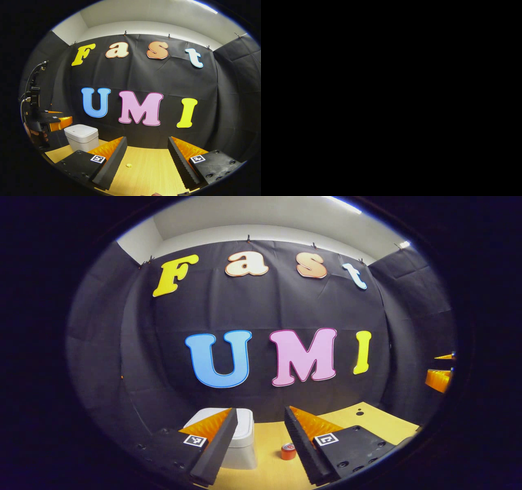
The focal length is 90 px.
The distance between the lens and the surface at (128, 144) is 75.9 cm.
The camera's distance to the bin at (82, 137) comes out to 40.8 cm.
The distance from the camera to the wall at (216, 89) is 51.8 cm.
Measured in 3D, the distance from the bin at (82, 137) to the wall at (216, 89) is 117.1 cm.
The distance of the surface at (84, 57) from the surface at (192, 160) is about 120.1 cm.
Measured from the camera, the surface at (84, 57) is 84.5 cm away.
